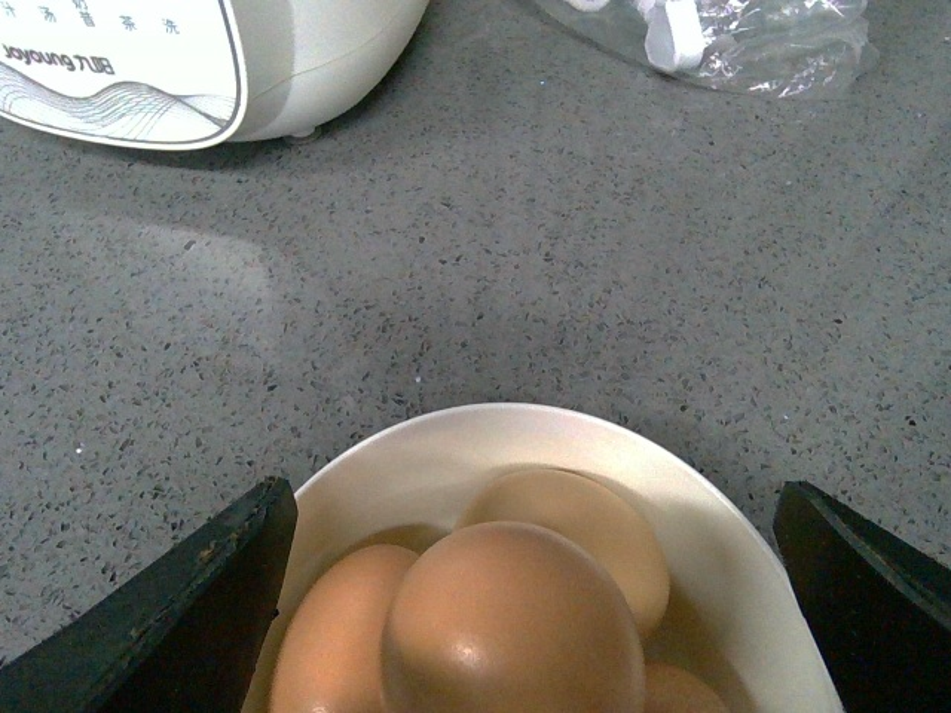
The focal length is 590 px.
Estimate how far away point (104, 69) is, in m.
0.21
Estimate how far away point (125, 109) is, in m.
0.22
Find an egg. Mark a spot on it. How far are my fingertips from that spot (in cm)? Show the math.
Where the fingertips would meet: at (523, 496), depth ~ 10.0 cm
Egg: at (507, 623), depth ~ 8.0 cm
Ahead = object depth - fingertip depth = 8.0 - 10.0 = -2.0 cm
Right of the fingertips ~ -0.4 cm
Down from the fingertips ~ 1.3 cm
Total distance = sqrt(ahead**2 + right**2 + down**2) = sqrt((-2.0)**2 + (-0.4)**2 + 1.3**2) = 2.4 cm
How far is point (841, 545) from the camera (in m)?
0.08
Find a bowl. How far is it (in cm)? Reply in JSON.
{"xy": [734, 627], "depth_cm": 12.3}
